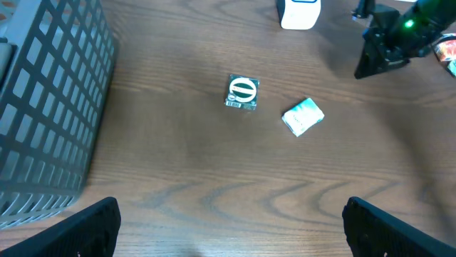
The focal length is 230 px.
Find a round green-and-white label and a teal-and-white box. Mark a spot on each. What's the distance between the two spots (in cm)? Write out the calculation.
Round green-and-white label: at (243, 92), depth ≈ 47.7 cm
Teal-and-white box: at (303, 116), depth ≈ 47.3 cm
Offset in the image plane ≈ 13.3 cm
Depth offset = 47.7 - 47.3 = 0.4 cm
Total distance = √(offset in the image plane² + depth offset²) = √(13.3² + 0.4²) = 13.3 cm
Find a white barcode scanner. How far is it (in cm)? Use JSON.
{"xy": [298, 13], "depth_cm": 54.3}
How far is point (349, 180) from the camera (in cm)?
46.9
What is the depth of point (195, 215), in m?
0.409
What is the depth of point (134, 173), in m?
0.419
